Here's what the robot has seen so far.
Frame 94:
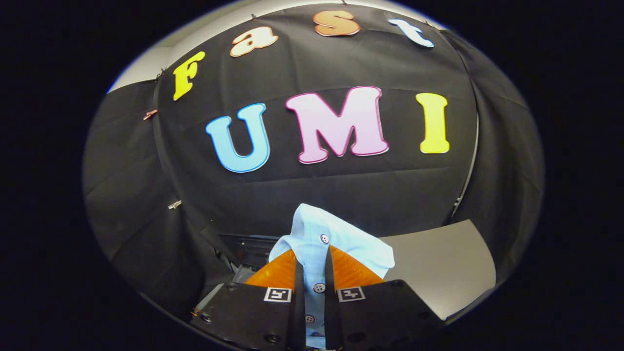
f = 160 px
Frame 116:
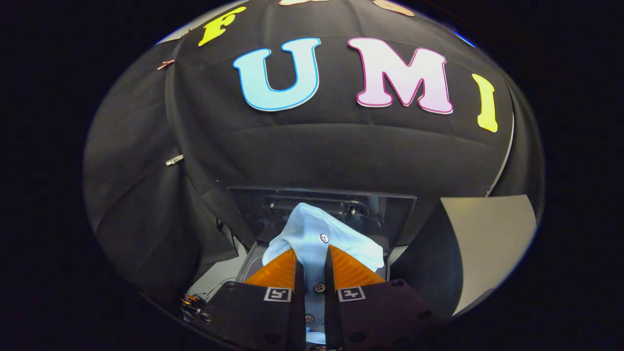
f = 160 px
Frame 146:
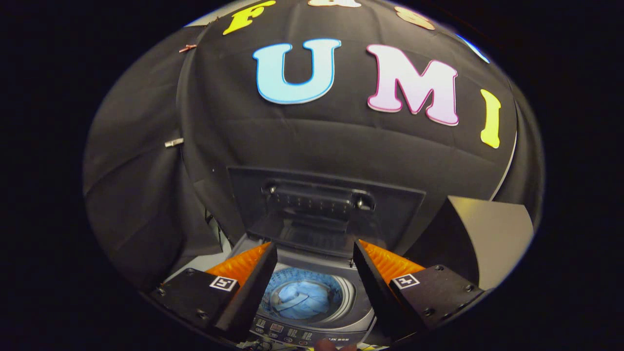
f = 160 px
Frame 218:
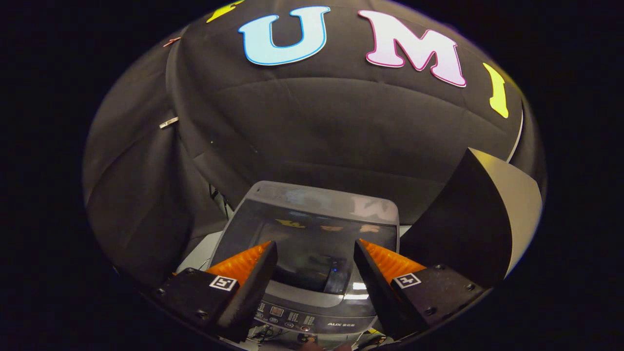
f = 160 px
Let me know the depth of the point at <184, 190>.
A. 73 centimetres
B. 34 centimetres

A.

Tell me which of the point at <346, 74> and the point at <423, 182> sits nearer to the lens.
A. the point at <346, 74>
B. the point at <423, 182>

A.

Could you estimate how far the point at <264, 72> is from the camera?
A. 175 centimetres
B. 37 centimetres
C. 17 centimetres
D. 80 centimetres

B.

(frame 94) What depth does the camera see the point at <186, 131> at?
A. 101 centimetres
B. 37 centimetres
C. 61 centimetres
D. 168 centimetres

C.

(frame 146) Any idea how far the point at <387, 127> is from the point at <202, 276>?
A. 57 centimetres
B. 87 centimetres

A.

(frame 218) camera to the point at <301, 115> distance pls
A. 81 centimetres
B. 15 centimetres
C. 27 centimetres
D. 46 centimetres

D.

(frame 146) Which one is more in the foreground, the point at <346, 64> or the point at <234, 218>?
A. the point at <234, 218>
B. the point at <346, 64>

B.

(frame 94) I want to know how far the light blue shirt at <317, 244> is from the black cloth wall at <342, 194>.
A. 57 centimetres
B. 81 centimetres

A.

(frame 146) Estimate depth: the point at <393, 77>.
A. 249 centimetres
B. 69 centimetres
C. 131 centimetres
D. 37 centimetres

D.

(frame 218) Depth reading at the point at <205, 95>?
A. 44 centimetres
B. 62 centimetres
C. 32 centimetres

A.

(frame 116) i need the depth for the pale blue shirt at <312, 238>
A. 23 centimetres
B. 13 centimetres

B.

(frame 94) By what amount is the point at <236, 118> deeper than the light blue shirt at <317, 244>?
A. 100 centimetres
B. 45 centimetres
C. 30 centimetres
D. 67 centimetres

B.

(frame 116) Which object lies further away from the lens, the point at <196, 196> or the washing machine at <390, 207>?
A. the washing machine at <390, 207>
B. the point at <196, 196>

B.

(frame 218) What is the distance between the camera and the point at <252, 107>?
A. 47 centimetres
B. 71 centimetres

A.

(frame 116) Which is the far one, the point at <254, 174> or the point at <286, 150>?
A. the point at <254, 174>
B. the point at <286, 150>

A.

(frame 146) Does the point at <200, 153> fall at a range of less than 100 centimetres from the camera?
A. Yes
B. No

A.

